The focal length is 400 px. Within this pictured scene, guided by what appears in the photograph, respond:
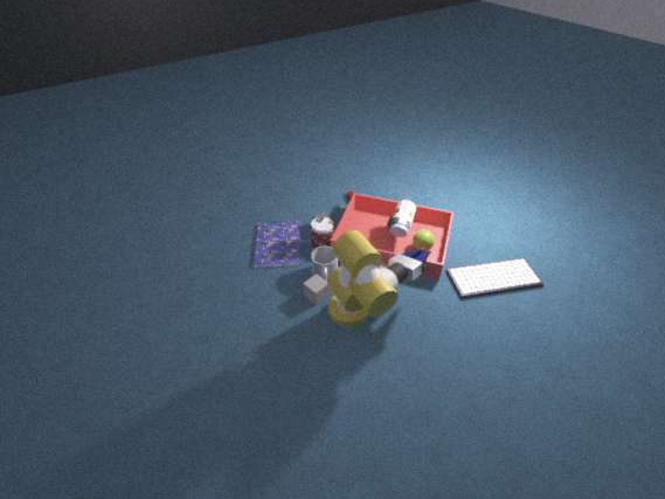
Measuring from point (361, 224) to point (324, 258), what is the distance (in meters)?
0.26

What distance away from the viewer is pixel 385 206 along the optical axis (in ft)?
5.34

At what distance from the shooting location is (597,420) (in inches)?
40.74

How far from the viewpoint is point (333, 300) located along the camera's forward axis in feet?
4.21

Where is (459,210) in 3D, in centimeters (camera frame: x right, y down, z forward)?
(53.7, -16.3, 167.6)

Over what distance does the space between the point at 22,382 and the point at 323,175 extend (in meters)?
1.32

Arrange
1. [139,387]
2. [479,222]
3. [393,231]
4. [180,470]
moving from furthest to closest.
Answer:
[479,222], [393,231], [139,387], [180,470]

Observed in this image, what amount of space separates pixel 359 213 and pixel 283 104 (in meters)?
1.15

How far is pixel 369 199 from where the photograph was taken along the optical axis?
5.345 feet

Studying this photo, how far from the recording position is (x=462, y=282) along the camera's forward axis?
1367 millimetres

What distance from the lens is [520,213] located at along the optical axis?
1663 mm

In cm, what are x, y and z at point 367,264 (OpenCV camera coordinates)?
(9.7, 4.1, 109.4)

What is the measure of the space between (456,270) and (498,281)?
143 mm

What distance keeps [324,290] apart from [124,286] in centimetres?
69.1

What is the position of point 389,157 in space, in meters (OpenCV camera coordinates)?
(0.287, -0.462, 1.993)

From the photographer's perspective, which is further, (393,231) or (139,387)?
(393,231)

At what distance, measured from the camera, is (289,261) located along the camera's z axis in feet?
4.75

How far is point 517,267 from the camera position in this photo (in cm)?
141.3

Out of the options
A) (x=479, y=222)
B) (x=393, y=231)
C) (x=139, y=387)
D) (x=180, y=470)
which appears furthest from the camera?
(x=479, y=222)

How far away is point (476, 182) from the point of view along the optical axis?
5.991ft

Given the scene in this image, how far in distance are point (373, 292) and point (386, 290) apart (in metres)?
0.04
